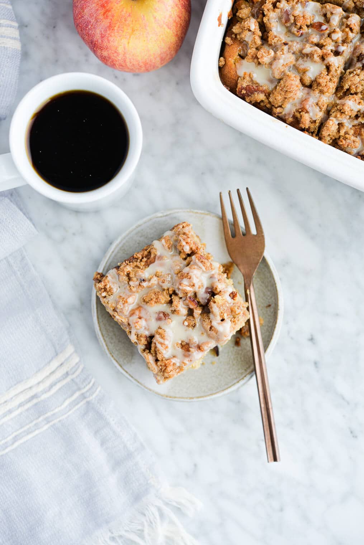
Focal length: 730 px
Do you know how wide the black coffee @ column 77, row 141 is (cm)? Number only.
6.7
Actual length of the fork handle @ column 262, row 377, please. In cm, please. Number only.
12.1
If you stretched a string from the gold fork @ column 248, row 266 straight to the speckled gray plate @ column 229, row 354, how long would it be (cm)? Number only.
6.4
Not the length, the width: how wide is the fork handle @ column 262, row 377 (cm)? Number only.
0.8
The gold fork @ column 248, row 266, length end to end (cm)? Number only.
18.9
